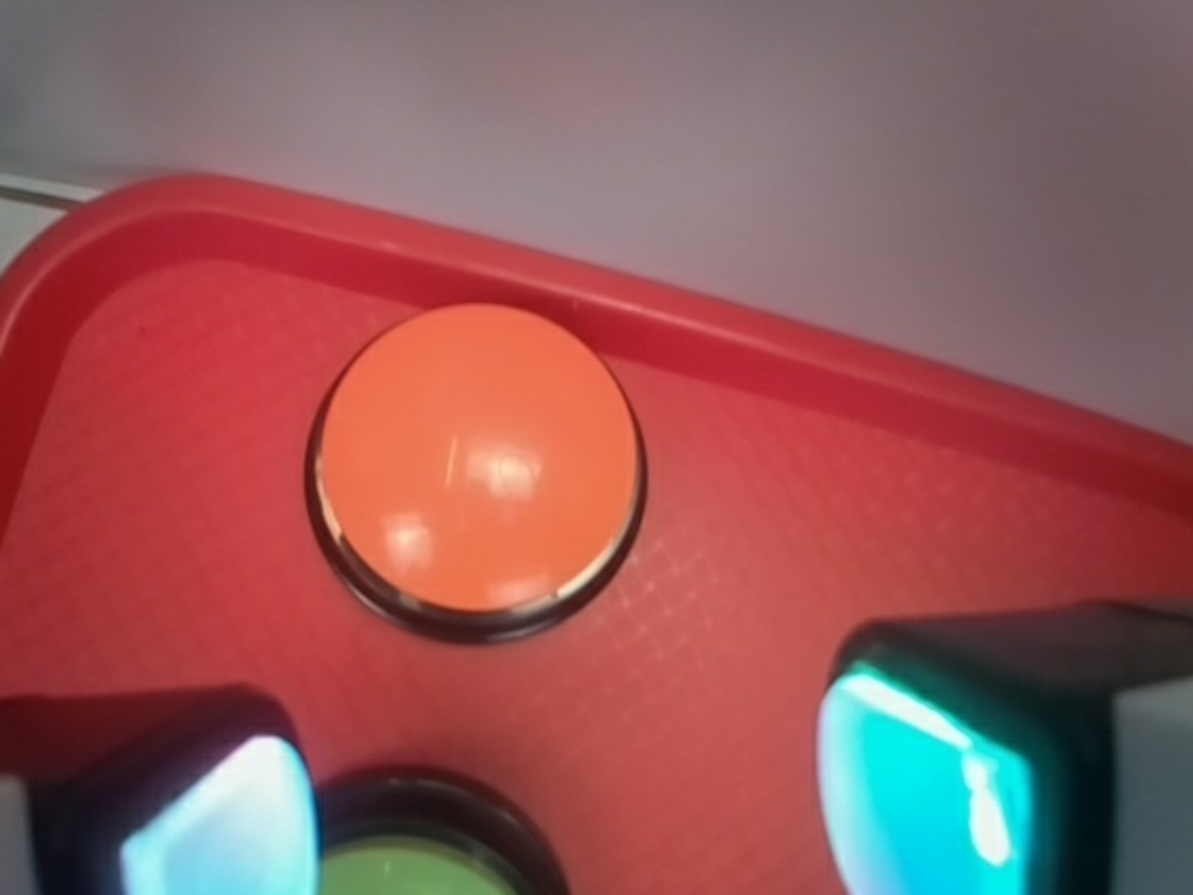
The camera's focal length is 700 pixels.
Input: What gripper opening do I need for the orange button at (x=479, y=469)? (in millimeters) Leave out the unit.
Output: 76
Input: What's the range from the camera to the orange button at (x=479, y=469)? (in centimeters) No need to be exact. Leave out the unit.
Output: 15
